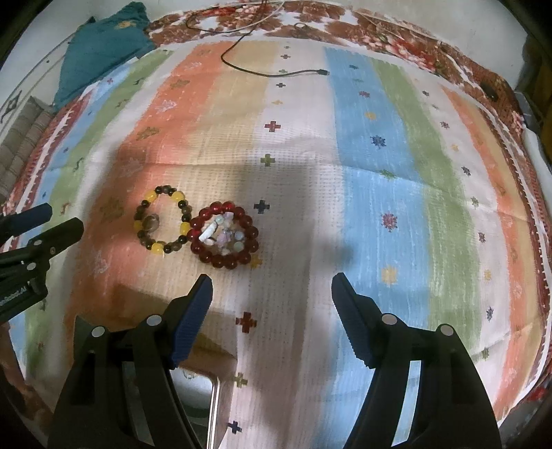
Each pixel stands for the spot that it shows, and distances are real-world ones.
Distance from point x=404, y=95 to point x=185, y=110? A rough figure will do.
That's roughly 408 mm.

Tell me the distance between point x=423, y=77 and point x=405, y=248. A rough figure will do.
Around 519 mm.

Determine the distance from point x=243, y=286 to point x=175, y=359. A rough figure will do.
Roughly 128 mm in a straight line.

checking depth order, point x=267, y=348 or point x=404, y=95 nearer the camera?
That's point x=267, y=348.

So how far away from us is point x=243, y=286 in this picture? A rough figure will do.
I'd say 188 mm.

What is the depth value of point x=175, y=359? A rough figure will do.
The camera is 61 mm from point x=175, y=359.

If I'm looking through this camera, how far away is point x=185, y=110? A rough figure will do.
Around 273 mm.

